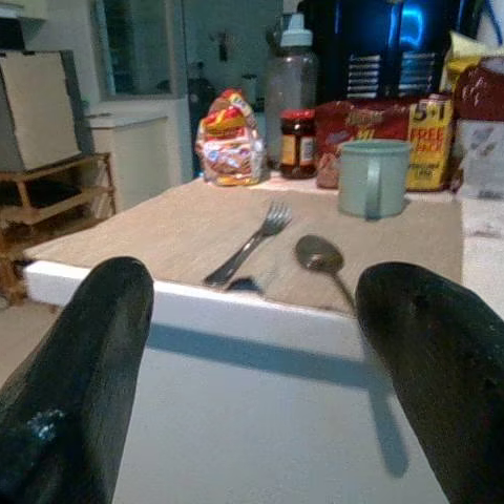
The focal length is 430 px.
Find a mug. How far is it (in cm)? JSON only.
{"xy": [375, 165], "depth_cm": 47.3}
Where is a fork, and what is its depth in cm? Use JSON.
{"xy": [279, 215], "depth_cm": 48.9}
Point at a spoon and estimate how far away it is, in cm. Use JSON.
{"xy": [319, 254], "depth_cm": 39.0}
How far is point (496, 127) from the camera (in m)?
0.514
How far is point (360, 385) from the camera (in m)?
0.341
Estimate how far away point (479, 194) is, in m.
0.548
